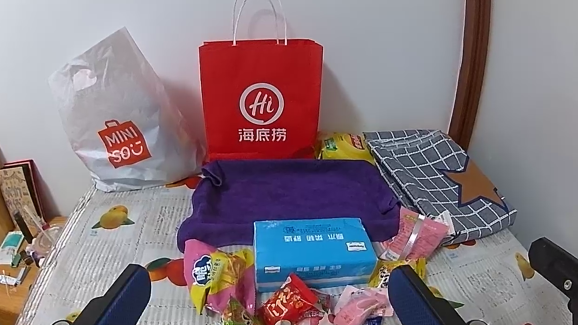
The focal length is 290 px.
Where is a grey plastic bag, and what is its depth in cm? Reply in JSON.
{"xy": [124, 128], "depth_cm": 47.1}
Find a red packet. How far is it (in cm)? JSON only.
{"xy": [294, 297], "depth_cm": 29.7}
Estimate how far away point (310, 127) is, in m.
0.559
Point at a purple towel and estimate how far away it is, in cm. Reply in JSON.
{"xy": [235, 195], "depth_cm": 53.6}
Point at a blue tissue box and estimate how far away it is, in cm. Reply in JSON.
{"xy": [325, 251], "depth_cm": 34.3}
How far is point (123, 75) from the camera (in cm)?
40.5
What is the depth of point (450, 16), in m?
0.551
